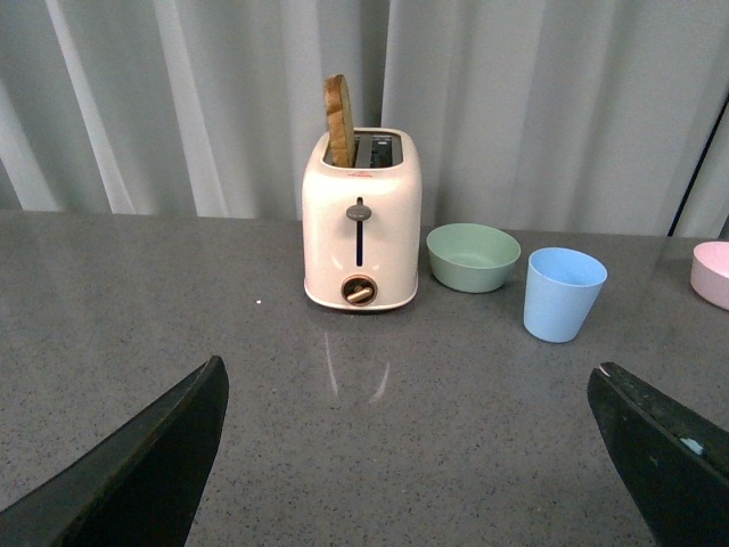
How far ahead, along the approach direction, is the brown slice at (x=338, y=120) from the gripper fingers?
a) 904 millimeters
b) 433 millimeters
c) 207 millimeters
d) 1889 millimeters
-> b)
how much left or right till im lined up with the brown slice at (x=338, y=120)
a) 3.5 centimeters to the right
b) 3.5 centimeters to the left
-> b)
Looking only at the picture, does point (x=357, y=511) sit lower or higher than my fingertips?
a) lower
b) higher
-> a)
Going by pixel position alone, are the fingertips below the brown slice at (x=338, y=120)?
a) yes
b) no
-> a)
